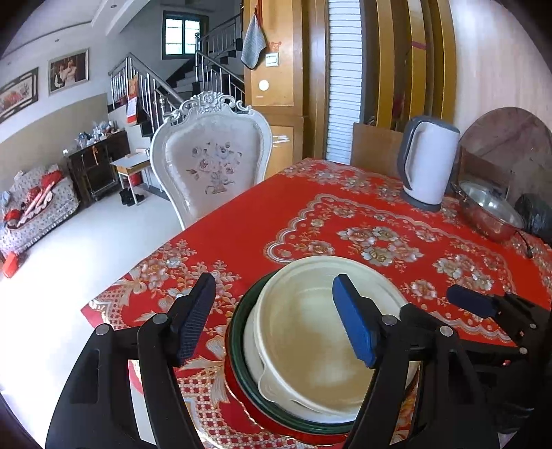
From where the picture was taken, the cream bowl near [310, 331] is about 16.7 cm away.
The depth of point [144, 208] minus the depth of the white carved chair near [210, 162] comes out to 121.7 cm.
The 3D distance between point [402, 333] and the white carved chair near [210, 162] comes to 79.3 cm.
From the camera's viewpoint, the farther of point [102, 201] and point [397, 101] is point [102, 201].
